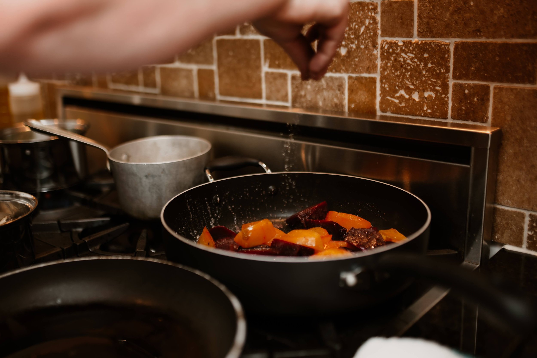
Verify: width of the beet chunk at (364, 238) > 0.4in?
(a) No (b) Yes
b
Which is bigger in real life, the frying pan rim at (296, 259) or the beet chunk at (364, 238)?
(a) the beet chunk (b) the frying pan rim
b
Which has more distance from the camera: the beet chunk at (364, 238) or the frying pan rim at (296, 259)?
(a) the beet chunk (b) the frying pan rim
a
